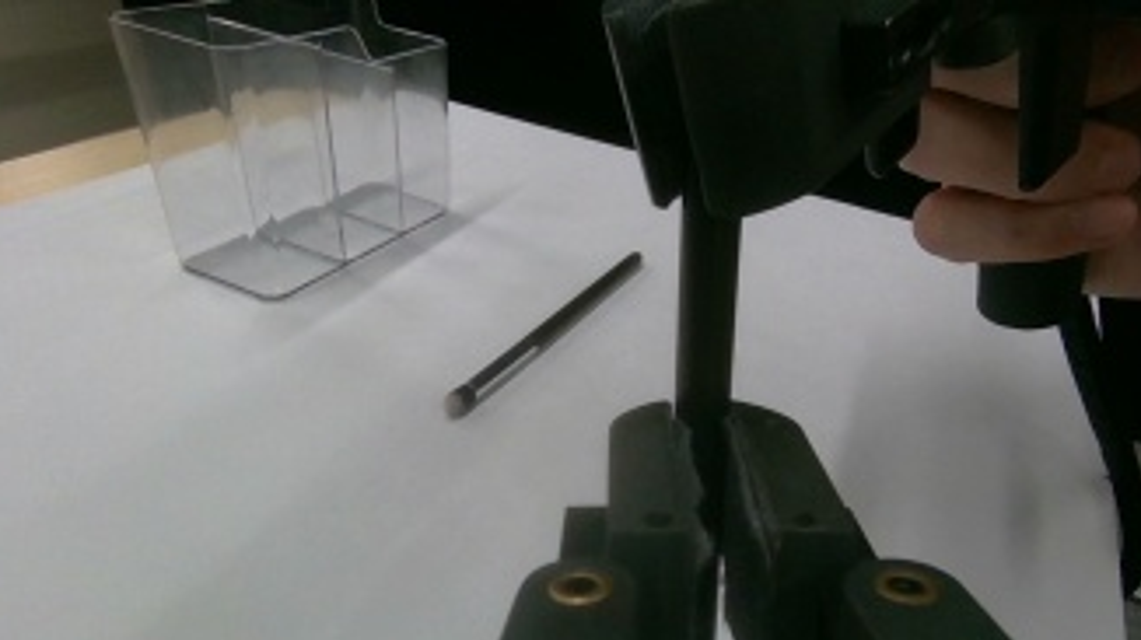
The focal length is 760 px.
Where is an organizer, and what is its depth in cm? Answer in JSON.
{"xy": [288, 113], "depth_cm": 28.8}
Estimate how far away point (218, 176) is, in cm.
29.2
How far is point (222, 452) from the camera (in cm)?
24.4
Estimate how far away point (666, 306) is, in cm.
35.5
